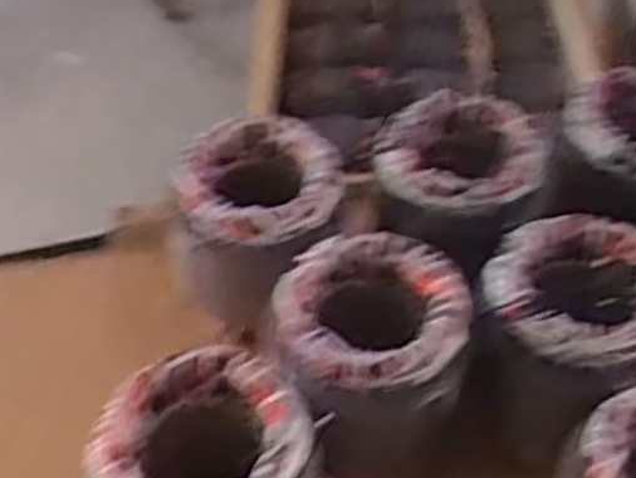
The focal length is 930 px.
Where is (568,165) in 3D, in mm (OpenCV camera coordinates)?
(218, -64, 813)

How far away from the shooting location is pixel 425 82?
2.006m

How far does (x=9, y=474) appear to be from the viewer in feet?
3.067

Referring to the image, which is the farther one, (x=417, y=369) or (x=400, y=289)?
(x=400, y=289)

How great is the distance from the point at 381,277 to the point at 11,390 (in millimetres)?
431

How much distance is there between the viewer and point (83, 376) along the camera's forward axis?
3.111ft

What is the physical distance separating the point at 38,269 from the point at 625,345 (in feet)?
1.820

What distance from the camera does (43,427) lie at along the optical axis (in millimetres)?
944

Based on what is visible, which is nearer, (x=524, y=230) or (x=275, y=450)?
(x=275, y=450)

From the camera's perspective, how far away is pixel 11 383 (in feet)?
3.044

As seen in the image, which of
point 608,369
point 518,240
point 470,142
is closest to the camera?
point 608,369

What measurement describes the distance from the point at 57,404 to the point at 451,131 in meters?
0.483

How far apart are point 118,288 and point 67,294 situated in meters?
0.051

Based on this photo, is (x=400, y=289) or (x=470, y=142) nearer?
(x=400, y=289)

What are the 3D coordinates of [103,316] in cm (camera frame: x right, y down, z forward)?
(-21.7, 7.8, 93.4)

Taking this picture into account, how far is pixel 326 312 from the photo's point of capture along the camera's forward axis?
0.759 m

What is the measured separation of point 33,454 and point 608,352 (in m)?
0.587

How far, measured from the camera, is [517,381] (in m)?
0.686

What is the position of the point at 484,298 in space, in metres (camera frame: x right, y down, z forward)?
(0.125, 0.045, 0.703)

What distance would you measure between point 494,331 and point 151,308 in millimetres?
395

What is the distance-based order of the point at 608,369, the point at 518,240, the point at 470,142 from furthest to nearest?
the point at 470,142 → the point at 518,240 → the point at 608,369

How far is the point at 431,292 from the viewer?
687 mm

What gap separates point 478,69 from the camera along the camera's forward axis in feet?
6.907
